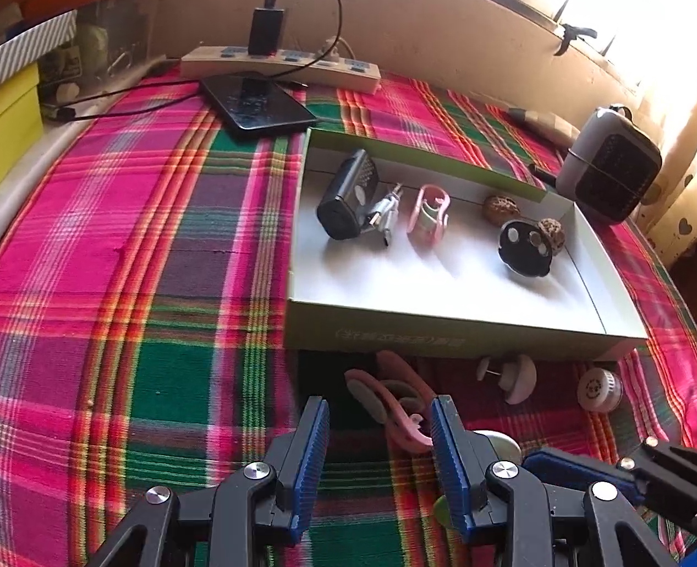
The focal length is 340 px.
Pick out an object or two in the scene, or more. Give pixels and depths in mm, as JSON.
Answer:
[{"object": "small grey heater", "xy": [607, 163], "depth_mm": 276}, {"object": "shallow green box", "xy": [450, 338], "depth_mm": 146}, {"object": "pink clip", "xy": [429, 210], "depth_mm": 217}, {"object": "phone", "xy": [258, 102], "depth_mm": 284}, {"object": "black disc", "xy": [524, 247], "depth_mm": 215}, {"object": "black charger", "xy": [345, 195], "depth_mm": 181}]

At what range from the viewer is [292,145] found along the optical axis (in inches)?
10.14

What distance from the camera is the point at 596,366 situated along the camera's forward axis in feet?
0.61

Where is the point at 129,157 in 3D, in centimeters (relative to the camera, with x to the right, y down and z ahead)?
(-17.4, -10.3, 21.5)

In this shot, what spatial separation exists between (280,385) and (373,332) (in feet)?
0.15

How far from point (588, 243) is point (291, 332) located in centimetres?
25.6

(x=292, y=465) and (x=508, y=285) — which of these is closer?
(x=292, y=465)

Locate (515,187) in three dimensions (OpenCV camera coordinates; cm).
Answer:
(13.6, -8.3, 24.9)

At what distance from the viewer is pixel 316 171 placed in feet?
0.78

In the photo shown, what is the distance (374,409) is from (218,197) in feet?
0.53

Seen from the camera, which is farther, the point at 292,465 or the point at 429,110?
the point at 429,110

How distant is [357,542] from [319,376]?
2.92 inches

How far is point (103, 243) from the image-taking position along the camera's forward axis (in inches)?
6.44

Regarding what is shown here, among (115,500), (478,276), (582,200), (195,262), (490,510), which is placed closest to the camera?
(490,510)

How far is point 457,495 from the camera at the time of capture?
68 mm

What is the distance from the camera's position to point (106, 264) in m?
0.16

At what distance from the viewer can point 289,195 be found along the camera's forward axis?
0.714 ft

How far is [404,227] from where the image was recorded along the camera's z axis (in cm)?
22.0
